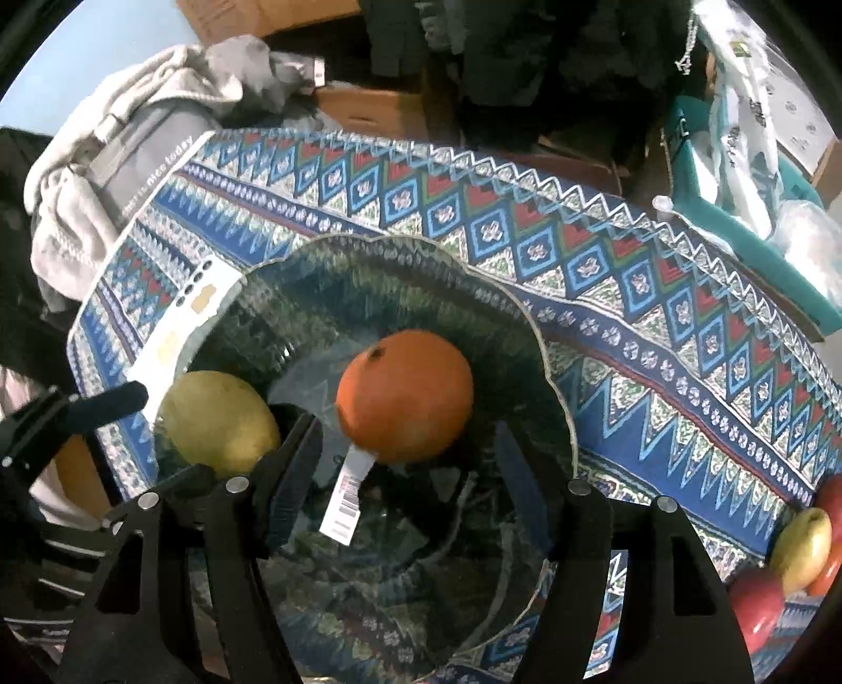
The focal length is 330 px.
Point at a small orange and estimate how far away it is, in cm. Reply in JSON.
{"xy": [404, 398], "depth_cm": 12.3}
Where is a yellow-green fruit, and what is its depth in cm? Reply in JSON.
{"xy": [214, 416], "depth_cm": 15.5}
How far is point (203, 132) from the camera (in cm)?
35.7
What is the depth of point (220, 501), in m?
0.064
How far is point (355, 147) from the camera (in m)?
0.247
